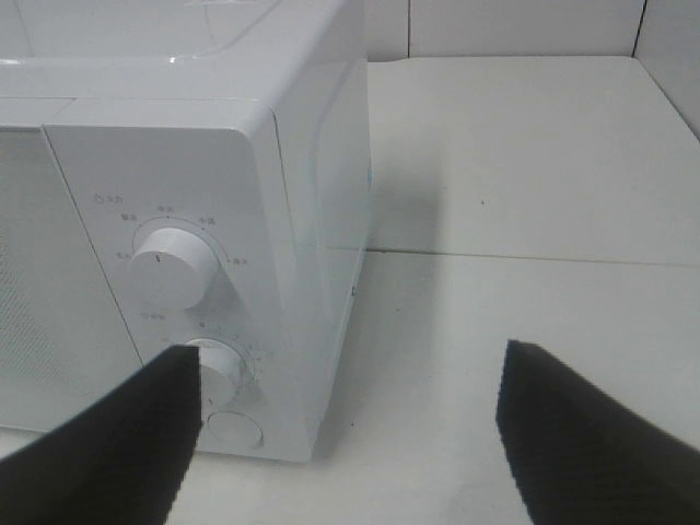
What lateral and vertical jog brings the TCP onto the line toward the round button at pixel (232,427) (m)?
0.070 meters to the left, 0.158 meters down
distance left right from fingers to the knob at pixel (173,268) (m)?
0.077 meters to the left
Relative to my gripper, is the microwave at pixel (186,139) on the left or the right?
Left
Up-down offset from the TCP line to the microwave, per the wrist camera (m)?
0.030 meters up
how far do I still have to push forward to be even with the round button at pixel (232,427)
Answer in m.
0.179 meters
